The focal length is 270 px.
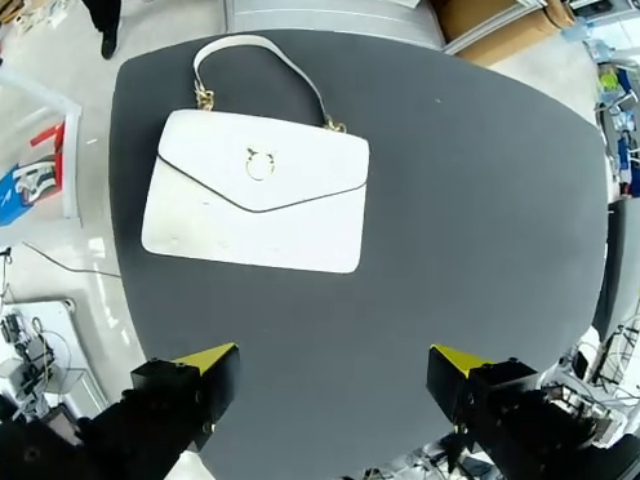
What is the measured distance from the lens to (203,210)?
21.2 cm

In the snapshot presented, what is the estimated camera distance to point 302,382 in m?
0.32

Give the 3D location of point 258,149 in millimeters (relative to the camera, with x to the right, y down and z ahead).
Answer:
(-52, -77, 219)

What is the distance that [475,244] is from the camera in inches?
14.03

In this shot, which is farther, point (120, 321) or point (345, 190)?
point (120, 321)

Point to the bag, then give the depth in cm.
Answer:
(258, 190), 22.1 cm

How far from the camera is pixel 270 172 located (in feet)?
0.73

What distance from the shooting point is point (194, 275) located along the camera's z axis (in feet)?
0.90

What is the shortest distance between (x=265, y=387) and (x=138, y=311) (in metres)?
0.18

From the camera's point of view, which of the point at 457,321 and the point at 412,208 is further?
the point at 457,321

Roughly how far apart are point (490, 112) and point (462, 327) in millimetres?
348

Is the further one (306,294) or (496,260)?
(496,260)

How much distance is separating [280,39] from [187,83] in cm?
12.0

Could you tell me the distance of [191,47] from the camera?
239 millimetres

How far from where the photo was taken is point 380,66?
11.56 inches

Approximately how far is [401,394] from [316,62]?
18.76 inches

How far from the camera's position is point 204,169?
20.9 centimetres

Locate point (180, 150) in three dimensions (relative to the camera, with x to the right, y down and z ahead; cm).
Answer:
(-11.9, -7.7, 20.2)
